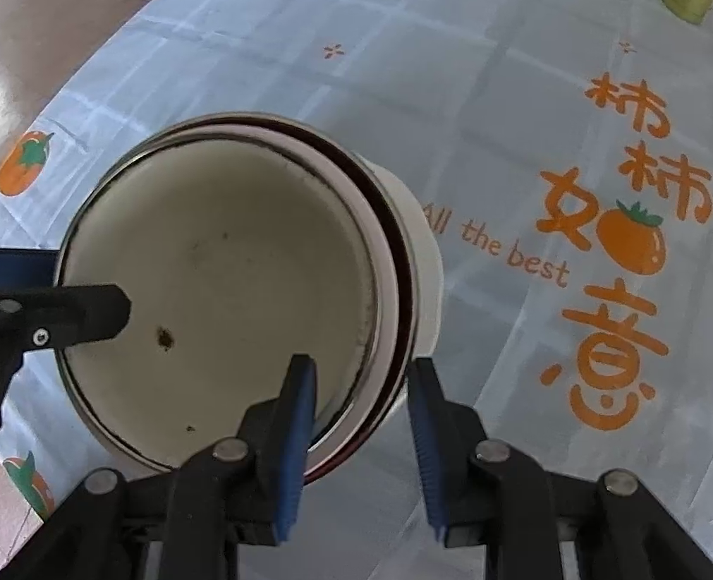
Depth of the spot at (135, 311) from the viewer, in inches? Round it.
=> 6 inches
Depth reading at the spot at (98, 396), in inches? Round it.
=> 5 inches
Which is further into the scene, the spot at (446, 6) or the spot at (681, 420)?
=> The spot at (446, 6)
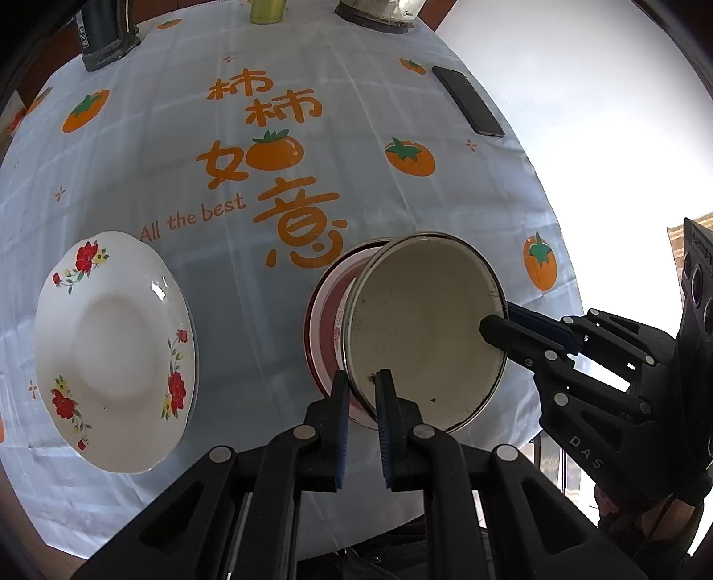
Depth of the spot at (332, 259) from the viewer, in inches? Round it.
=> 9 inches
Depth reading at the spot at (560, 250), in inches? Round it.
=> 14 inches
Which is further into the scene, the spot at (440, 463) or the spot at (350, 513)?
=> The spot at (350, 513)
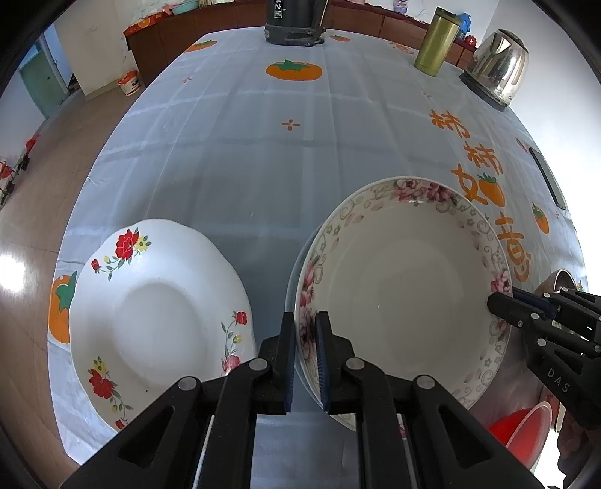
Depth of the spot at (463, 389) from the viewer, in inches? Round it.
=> 5 inches
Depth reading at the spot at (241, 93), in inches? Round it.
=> 10 inches
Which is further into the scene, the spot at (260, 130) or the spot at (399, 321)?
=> The spot at (260, 130)
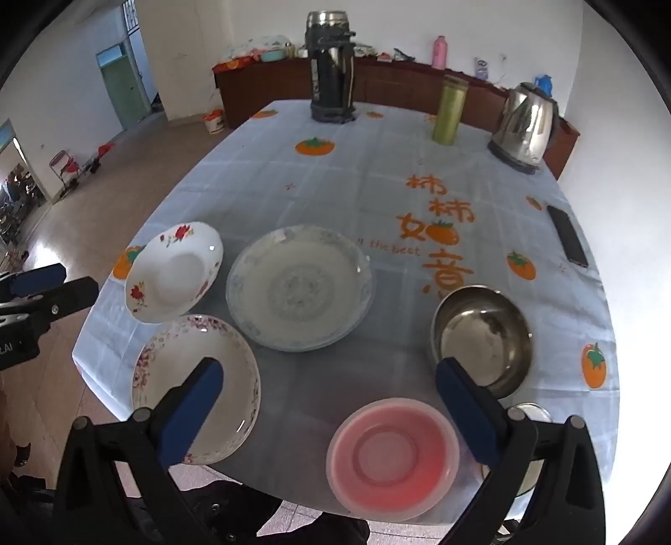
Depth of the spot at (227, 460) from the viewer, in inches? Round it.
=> 9 inches
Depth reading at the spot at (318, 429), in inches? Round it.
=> 9 inches
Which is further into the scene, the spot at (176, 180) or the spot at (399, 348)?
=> The spot at (176, 180)
